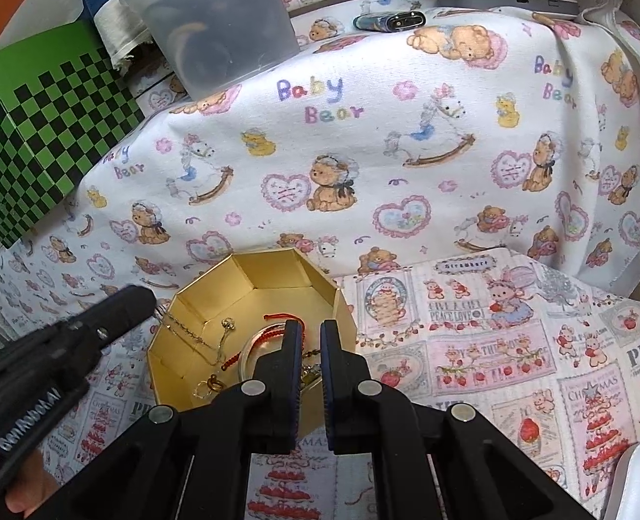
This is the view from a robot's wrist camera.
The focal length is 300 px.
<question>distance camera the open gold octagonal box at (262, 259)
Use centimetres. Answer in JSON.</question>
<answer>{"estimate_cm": 20.0}</answer>
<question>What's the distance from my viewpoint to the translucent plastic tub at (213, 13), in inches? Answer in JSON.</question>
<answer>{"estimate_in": 4.3}</answer>
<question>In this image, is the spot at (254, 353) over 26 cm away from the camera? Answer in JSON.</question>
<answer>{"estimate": false}</answer>
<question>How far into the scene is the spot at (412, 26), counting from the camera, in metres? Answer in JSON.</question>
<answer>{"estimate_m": 0.111}</answer>
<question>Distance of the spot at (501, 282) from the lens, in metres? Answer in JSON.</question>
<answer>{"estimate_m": 0.167}</answer>
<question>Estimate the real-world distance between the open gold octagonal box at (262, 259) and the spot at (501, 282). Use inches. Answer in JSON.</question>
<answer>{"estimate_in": 6.2}</answer>
